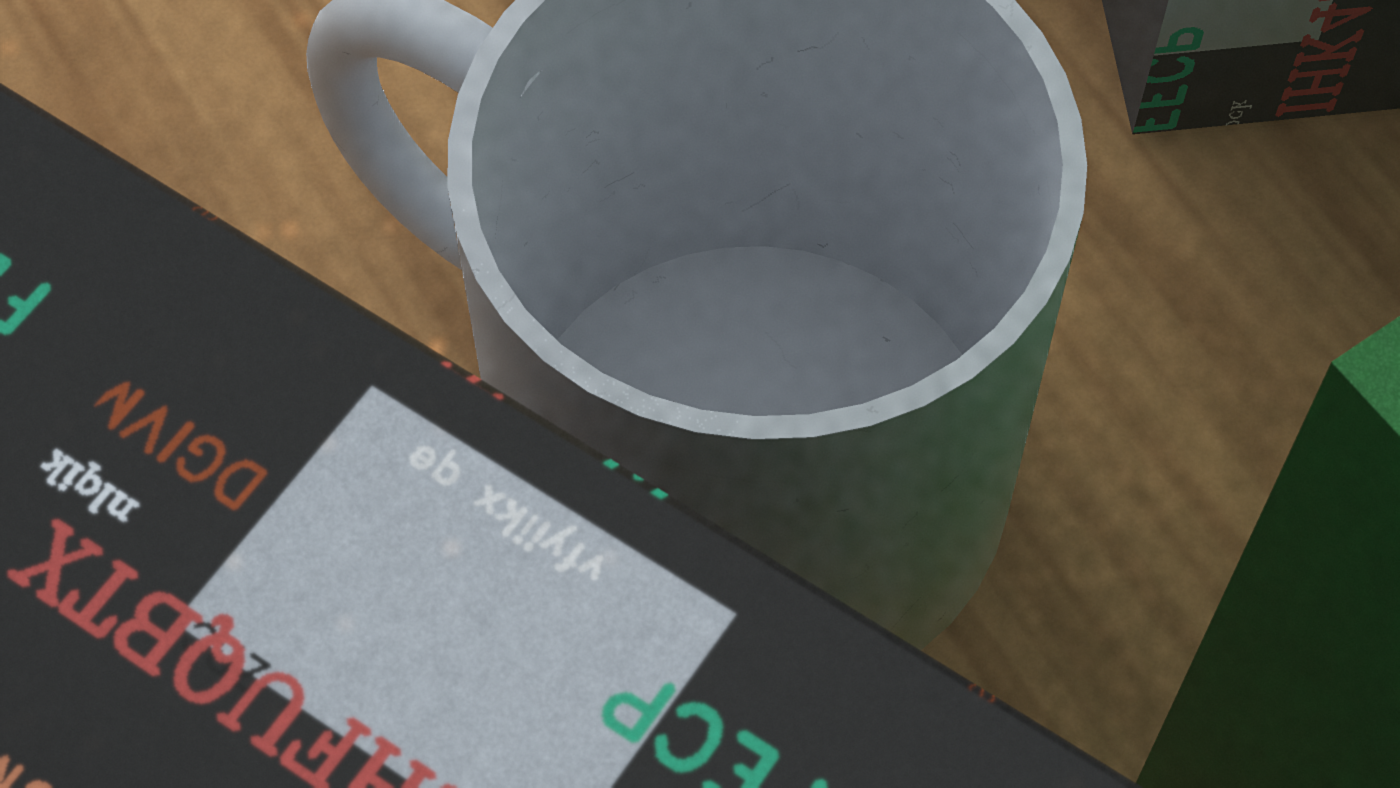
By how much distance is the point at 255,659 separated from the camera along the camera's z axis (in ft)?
0.501

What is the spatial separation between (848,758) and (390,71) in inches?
11.44

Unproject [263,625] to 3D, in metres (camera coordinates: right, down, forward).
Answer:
(-0.027, 0.014, 0.154)

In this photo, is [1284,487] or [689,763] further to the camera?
[1284,487]

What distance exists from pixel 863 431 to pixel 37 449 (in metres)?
0.149

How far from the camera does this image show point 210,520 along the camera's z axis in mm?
157

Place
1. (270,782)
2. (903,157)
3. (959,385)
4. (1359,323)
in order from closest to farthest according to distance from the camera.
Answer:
1. (270,782)
2. (959,385)
3. (903,157)
4. (1359,323)

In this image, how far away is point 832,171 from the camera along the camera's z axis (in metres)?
0.380

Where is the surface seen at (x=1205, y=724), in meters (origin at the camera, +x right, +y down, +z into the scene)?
(0.054, 0.035, 0.270)

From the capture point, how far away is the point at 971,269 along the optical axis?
0.373 meters

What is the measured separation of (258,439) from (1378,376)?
9.4cm

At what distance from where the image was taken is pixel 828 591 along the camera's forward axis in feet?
1.104

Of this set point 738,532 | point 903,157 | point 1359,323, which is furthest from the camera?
point 1359,323

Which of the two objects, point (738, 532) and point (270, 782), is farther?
point (738, 532)

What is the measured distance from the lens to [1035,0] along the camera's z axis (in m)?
0.430

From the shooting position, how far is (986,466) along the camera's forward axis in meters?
0.329

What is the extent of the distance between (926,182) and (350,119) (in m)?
0.084

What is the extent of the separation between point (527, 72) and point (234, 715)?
0.190 m

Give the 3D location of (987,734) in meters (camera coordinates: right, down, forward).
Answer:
(0.017, 0.020, 0.150)

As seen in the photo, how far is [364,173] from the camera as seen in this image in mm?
375

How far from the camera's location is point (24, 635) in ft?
0.503

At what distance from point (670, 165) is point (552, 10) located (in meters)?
0.055

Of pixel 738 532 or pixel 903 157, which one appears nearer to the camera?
pixel 738 532
